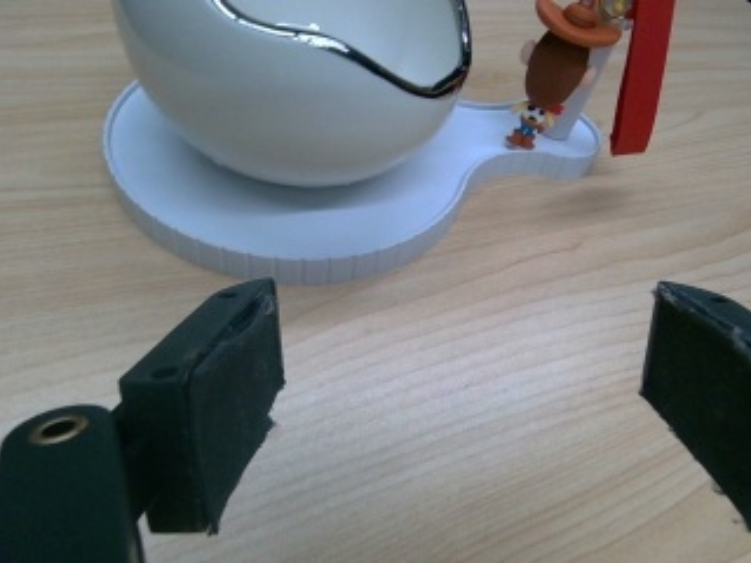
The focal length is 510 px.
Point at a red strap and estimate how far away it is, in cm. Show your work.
Pixel: (641, 120)
Endpoints: (624, 73), (661, 80)
Apparent span = √((661 − 624)² + (80 − 73)²) = 38 px
Actual span ≈ 1.8 cm
Distance from the camera = focal length × actual span ÷ apparent span = 510 × 1.8 ÷ 38 = 24.2 cm
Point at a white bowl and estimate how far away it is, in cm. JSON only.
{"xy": [306, 87], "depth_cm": 15.9}
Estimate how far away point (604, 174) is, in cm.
30.0
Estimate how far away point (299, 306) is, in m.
0.200
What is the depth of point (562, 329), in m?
0.218
